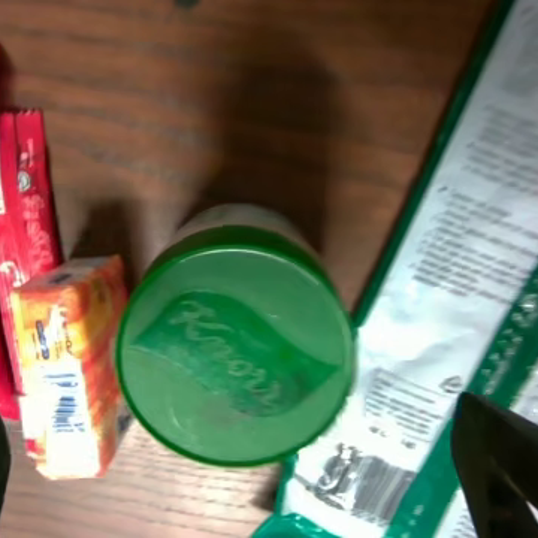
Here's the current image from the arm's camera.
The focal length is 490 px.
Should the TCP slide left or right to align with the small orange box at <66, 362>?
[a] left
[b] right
[a]
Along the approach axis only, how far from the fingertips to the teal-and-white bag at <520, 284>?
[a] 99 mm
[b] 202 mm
[a]
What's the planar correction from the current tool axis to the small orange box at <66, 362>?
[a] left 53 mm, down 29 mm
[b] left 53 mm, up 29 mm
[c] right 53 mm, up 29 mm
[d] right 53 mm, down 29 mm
[a]
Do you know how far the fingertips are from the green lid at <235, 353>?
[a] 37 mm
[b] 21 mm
[a]
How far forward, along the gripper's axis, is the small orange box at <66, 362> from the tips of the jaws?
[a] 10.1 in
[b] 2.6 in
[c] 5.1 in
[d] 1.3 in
[b]
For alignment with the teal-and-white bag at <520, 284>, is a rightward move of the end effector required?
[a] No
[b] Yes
[b]
